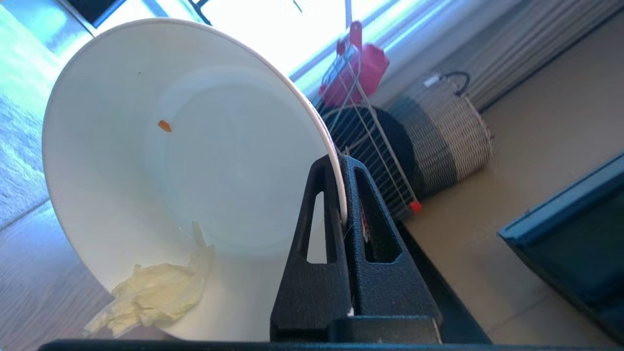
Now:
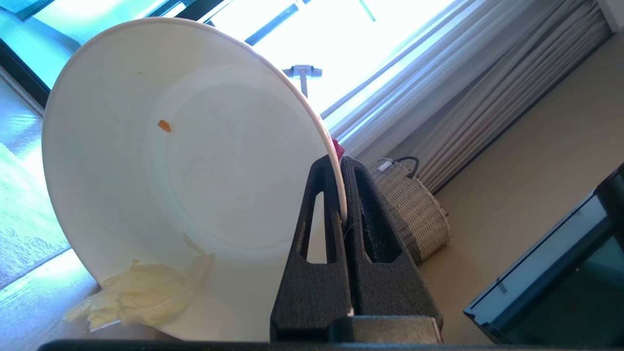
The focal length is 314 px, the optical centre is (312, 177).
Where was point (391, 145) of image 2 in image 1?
[440, 56]
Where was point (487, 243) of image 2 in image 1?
[530, 168]
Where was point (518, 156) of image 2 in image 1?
[585, 75]
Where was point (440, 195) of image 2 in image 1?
[484, 116]
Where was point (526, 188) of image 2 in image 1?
[587, 112]
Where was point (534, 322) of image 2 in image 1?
[570, 248]
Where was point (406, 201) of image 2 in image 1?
[451, 120]
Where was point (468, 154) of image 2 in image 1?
[524, 71]
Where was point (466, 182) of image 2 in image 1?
[516, 103]
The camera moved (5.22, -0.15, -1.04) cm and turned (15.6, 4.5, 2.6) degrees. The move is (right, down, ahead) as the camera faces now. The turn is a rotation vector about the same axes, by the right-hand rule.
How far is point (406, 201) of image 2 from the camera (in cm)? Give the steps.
Same point in image 1: (451, 120)
Lens distortion: small
With the camera's turn undone = (451, 120) rotated by (-15.6, -4.5, -2.6) degrees = (420, 201)
Disparity in x = 420 − 406 = 14 px
Pixels from centre = 420 − 312 = 108 px
Depth = (focal length × move right − pixels from centre × move ahead) ÷ disparity = (314 × 5.22 − 108 × (-1.04)) ÷ 14 = (1639.08 − (-112.32)) ÷ 14 = 1751.4 ÷ 14 = 125.1 cm
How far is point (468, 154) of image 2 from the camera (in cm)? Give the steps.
Same point in image 1: (524, 71)
Lens distortion: small
With the camera's turn undone = (524, 71) rotated by (-15.6, -4.5, -2.6) degrees = (477, 155)
Disparity in x = 477 − 468 = 9 px, too small to triangulate
Depth ≈ 166.6 cm
